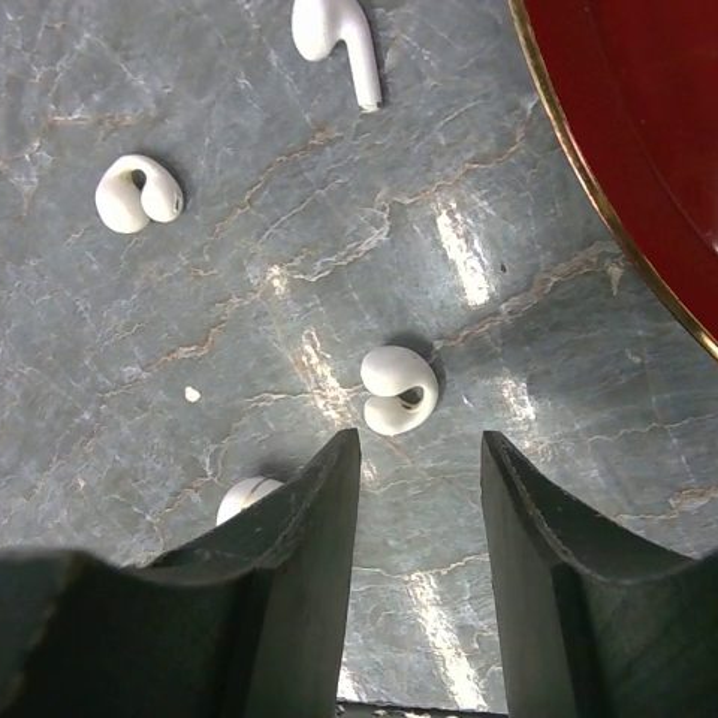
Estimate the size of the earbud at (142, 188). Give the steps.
Physical size ≈ 2.7 cm
Endpoints: (95, 204), (174, 179)
Apparent size = √((174 - 95)² + (204 - 179)²) = 83 px
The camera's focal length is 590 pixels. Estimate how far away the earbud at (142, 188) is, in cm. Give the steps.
Depth = focal length · physical size / apparent size = 590 · 2.7 / 83 = 19.2 cm
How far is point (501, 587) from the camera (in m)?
0.111
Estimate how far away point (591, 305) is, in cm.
15.0
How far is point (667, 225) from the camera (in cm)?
12.2
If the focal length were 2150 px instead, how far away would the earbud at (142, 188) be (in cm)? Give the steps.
Depth = focal length · physical size / apparent size = 2150 · 2.7 / 83 = 69.9 cm
